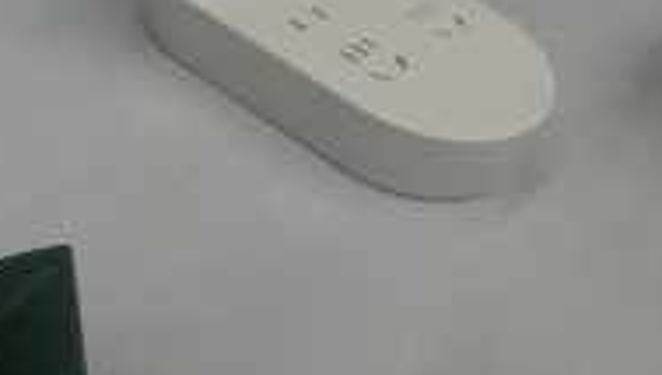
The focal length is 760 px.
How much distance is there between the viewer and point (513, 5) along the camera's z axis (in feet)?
1.277

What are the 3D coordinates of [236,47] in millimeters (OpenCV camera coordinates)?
(-34, -50, 280)

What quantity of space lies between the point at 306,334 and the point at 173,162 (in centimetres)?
8.1

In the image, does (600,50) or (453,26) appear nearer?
(453,26)

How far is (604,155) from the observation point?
315mm

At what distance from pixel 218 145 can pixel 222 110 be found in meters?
0.019

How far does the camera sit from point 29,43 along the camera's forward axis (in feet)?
0.980

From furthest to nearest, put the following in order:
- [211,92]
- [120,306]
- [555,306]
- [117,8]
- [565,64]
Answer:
[565,64]
[117,8]
[211,92]
[555,306]
[120,306]

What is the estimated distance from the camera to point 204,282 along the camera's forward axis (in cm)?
23.6

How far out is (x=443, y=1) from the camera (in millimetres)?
317

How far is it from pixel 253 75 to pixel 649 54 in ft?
0.707

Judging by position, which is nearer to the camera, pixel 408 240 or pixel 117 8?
pixel 408 240

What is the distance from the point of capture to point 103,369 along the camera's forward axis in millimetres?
210

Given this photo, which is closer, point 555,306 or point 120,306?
point 120,306

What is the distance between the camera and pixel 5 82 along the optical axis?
28.2 centimetres

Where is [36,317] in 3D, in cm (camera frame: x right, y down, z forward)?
(-2.9, 1.3, 7.7)

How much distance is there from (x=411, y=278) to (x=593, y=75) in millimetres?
167

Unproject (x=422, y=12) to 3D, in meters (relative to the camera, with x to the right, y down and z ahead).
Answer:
(0.037, -0.070, 0.308)

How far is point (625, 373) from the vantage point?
23.8 cm

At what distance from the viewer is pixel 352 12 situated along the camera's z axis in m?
0.298

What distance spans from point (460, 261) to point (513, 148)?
4.5 centimetres

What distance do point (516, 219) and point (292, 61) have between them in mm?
100

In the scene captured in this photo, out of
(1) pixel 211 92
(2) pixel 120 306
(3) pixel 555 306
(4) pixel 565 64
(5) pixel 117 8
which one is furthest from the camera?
(4) pixel 565 64
